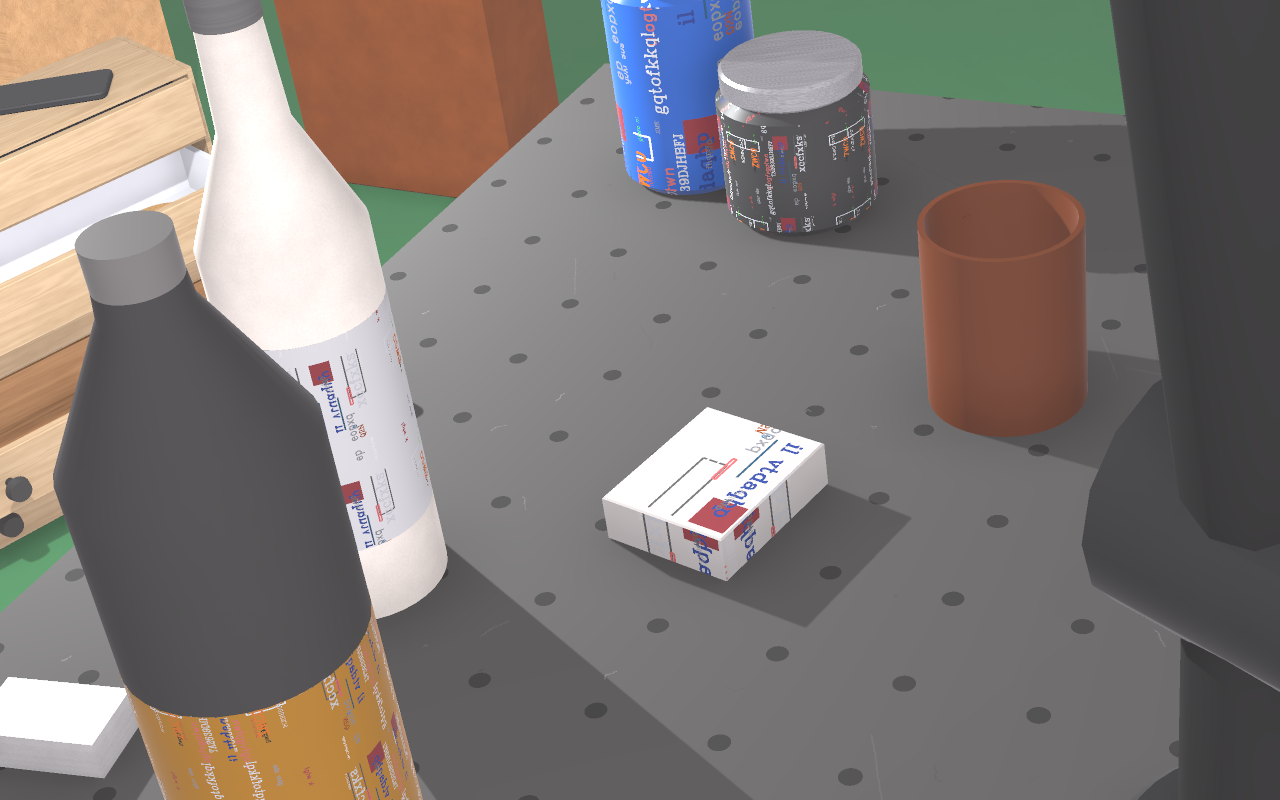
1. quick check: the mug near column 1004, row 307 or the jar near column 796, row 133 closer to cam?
the mug
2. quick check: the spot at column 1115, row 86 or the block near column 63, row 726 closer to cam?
the block near column 63, row 726
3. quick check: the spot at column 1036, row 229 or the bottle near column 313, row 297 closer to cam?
the bottle near column 313, row 297
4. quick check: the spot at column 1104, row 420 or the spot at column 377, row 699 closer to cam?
the spot at column 377, row 699
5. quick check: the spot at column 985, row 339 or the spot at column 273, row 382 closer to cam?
the spot at column 273, row 382
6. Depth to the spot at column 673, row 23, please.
1.19 metres
